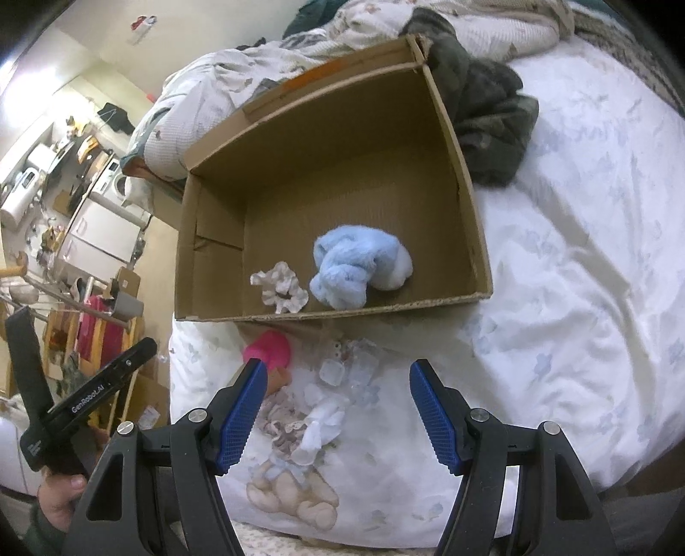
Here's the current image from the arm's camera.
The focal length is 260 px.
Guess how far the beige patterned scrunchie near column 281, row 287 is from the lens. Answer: 268 millimetres
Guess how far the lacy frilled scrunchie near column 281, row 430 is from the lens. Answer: 222 millimetres
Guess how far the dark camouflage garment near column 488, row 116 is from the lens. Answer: 183 millimetres
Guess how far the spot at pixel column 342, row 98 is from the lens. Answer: 177 millimetres
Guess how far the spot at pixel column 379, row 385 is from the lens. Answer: 215 millimetres
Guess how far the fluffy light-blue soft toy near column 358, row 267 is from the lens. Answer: 180 millimetres
